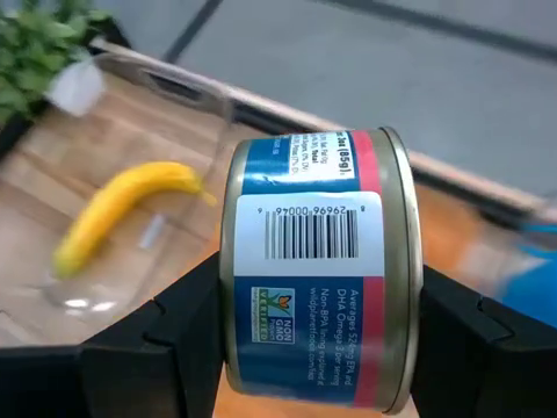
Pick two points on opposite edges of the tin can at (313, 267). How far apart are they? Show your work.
Physical size ≈ 4.4 cm
Endpoints: (221, 265), (422, 270)
Size in the image = √((422 - 221)² + (270 - 265)²) = 201 px
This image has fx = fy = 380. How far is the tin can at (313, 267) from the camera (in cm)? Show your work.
Distance from the camera = focal length × physical size / size in the image = 380 × 4.4 / 201 = 8.3 cm
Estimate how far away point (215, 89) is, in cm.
44.7
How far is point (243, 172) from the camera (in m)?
0.094
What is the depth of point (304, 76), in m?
1.331
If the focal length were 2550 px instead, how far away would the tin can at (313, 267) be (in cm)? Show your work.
Distance from the camera = focal length × physical size / size in the image = 2550 × 4.4 / 201 = 55.8 cm
